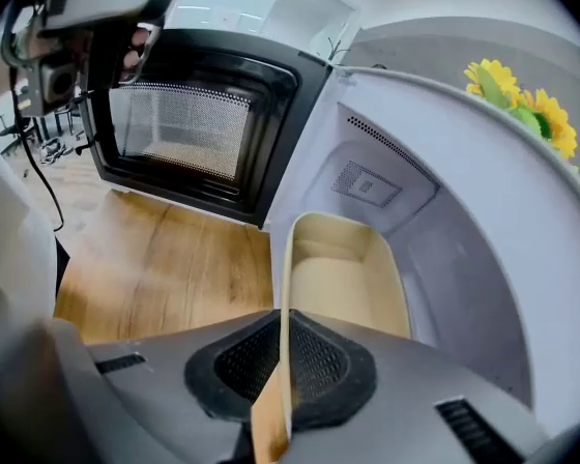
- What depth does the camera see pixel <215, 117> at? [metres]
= 0.148
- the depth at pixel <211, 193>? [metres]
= 0.222
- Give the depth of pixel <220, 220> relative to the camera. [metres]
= 0.253
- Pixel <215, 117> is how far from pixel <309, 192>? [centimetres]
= 14.3
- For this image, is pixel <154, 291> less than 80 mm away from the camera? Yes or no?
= No.
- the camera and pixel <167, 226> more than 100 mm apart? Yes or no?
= Yes.
